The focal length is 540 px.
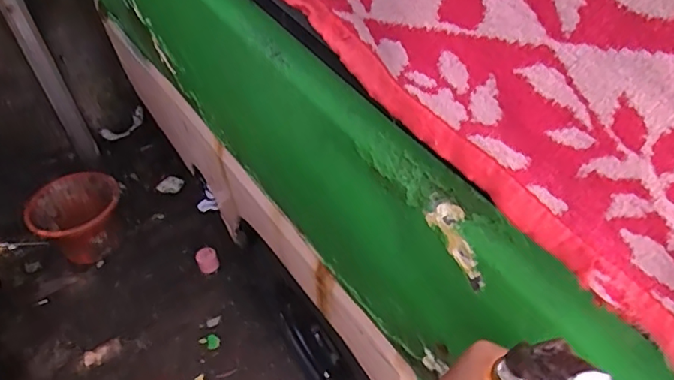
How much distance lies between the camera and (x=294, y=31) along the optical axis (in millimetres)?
512

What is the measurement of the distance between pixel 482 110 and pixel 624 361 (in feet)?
0.668

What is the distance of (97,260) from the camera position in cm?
167.4

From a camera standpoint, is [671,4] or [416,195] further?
[416,195]

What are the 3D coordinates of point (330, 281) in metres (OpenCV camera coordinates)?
(-0.009, 0.132, 0.783)

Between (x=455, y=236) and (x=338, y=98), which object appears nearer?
(x=455, y=236)

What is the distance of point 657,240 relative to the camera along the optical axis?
0.299 metres

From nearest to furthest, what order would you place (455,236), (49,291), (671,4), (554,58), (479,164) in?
(671,4) → (554,58) → (479,164) → (455,236) → (49,291)

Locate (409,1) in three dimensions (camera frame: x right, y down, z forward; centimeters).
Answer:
(5.0, -13.0, 37.5)

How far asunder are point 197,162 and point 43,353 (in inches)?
30.27

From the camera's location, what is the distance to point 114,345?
1480 millimetres

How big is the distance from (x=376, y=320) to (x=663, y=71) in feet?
1.589

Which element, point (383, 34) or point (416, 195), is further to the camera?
point (416, 195)

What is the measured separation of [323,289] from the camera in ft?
2.640

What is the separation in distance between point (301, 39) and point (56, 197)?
4.688 feet

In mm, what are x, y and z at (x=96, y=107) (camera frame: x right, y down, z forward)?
(-796, -272, 1790)

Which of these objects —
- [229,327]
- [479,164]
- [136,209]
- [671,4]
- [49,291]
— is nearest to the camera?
[671,4]

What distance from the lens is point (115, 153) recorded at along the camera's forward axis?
192.5 centimetres

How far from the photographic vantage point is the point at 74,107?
1.738 m

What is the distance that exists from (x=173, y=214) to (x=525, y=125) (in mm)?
1574

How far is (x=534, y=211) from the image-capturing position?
1.160ft

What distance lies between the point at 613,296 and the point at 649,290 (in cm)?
2.0

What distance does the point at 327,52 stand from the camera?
1.555 ft
